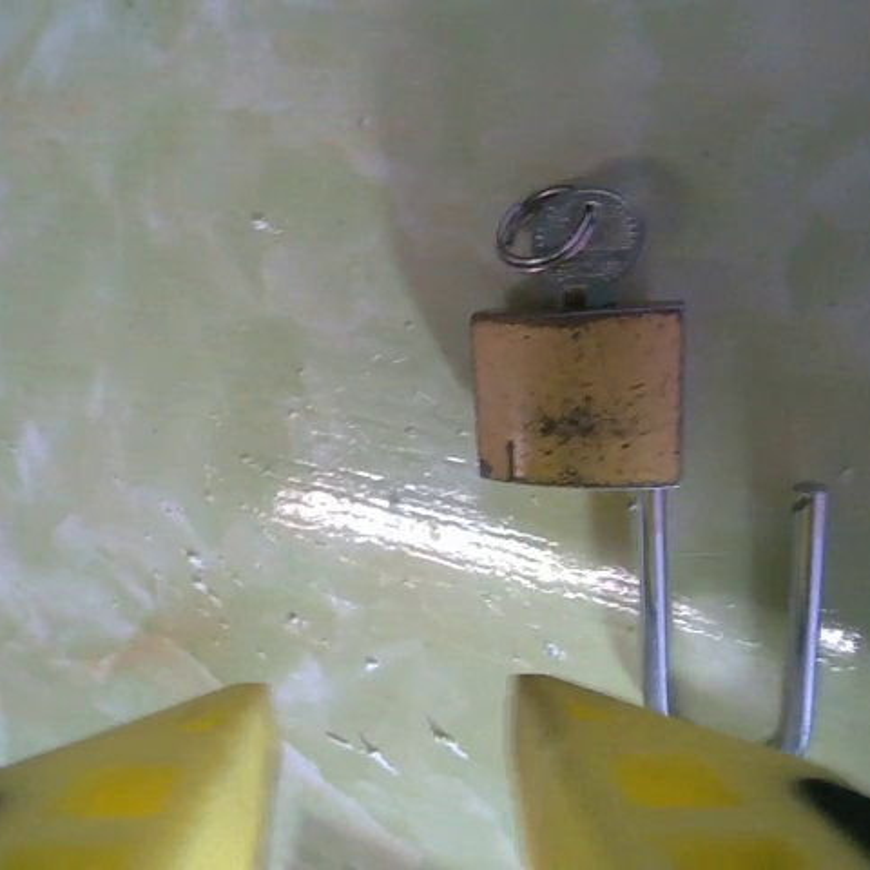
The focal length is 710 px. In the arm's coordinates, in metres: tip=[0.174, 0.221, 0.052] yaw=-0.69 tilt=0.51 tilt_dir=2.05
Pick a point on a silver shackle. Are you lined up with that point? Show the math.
Silver shackle: pixel (655, 615)
Going straight down, the gripper lands at: (495, 586)
Error right in the image ≈ 0.027 m
Error up in the image ≈ 0.000 m
Image right, in the arm's axes = (cos(yaw), sin(yaw)) = (cos(-0.69), sin(-0.69)) = (0.771, -0.637)
Image up, in the arm's axes = (-sin(yaw), cos(yaw)) = (0.637, 0.771)
Move = error right · image right + error up · image up = 0.027 · (0.771, -0.637) + 0.000 · (0.637, 0.771) = (0.021, -0.017) m
New position = tip + move = (0.174, 0.221) + (0.021, -0.017) = (0.195, 0.204) m
Length of the move = √(0.021² + (-0.017)²) = 0.027 m
Lined up (within 0.02 m)? 0.027 ≥ 0.02, so no
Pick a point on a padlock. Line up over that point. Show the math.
Padlock: pixel (579, 396)
Going straight down, the gripper lands at: (495, 586)
Error right in the image ≈ 0.017 m
Error up in the image ≈ 0.039 m
Image right, in the arm's axes = (cos(yaw), sin(yaw)) = (cos(-0.69), sin(-0.69)) = (0.771, -0.637)
Image up, in the arm's axes = (-sin(yaw), cos(yaw)) = (0.637, 0.771)
Move = error right · image right + error up · image up = 0.017 · (0.771, -0.637) + 0.039 · (0.637, 0.771) = (0.038, 0.019) m
New position = tip + move = (0.174, 0.221) + (0.038, 0.019) = (0.212, 0.240) m
Length of the move = √(0.038² + 0.019²) = 0.042 m
Already lined up (within 0.02 m)? 0.042 ≥ 0.02, so no
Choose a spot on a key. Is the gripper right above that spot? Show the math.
Key: pixel (570, 236)
Going straight down, the gripper lands at: (495, 586)
Error right in the image ≈ 0.012 m
Error up in the image ≈ 0.061 m
Image right, in the arm's axes = (cos(yaw), sin(yaw)) = (cos(-0.69), sin(-0.69)) = (0.771, -0.637)
Image up, in the arm's axes = (-sin(yaw), cos(yaw)) = (0.637, 0.771)
Move = error right · image right + error up · image up = 0.012 · (0.771, -0.637) + 0.061 · (0.637, 0.771) = (0.048, 0.039) m
New position = tip + move = (0.174, 0.221) + (0.048, 0.039) = (0.222, 0.260) m
Length of the move = √(0.048² + 0.039²) = 0.062 m
Lined up (within 0.02 m)? 0.062 ≥ 0.02, so no
